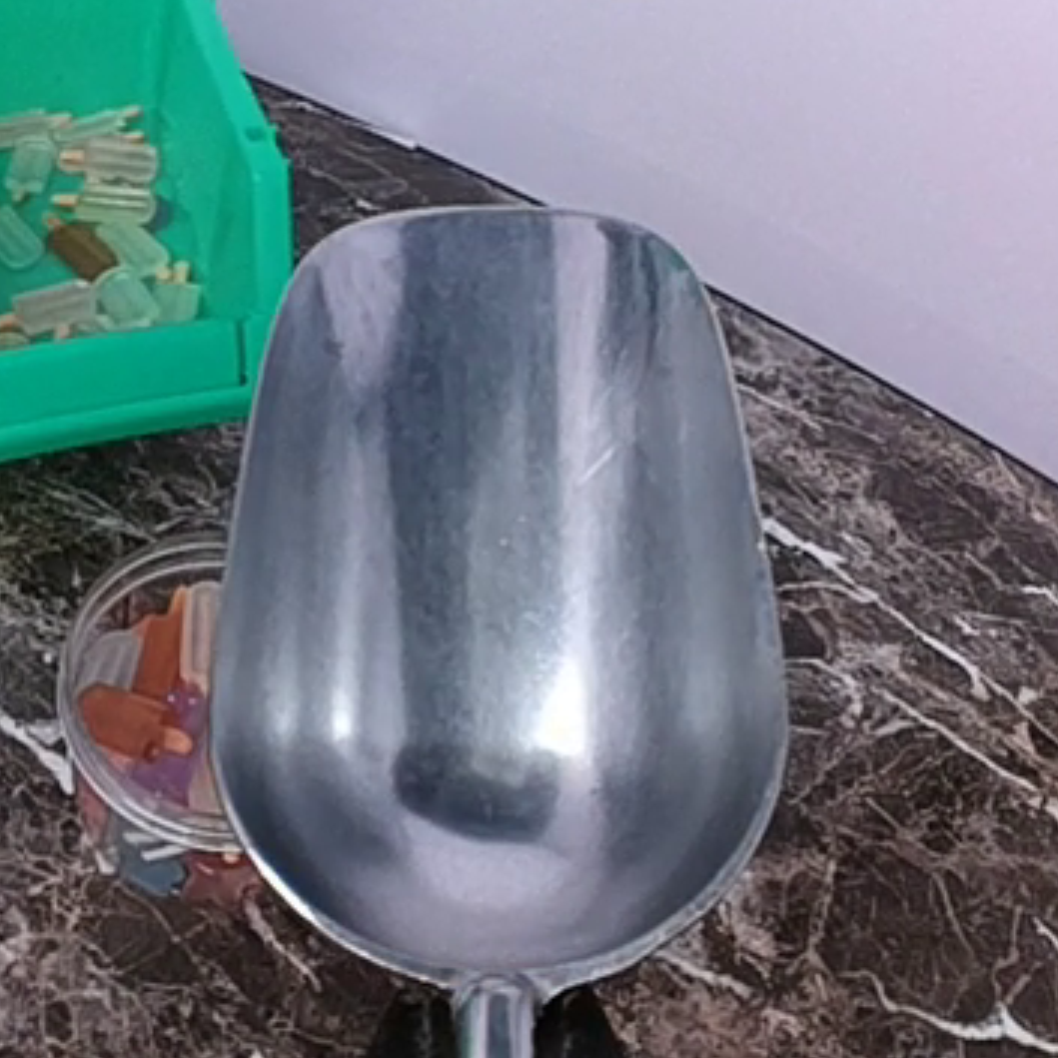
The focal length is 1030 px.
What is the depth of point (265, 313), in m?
0.273
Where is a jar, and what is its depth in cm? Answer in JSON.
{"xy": [133, 678], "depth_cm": 23.6}
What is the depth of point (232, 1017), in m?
0.241
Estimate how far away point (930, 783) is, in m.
0.358
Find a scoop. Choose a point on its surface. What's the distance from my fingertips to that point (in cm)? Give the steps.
Where the fingertips would meet: at (490, 1029), depth ≈ 9.4 cm
Scoop: at (499, 702), depth ≈ 10.7 cm
Forward = object depth - fingertip depth = 10.7 - 9.4 = 1.3 cm
Right of the fingertips ≈ 0.1 cm
Down from the fingertips ≈ -3.1 cm
Straight-line distance = √(forward² + right² + down²) = √(1.3² + 0.1² + (-3.1)²) = 3.4 cm
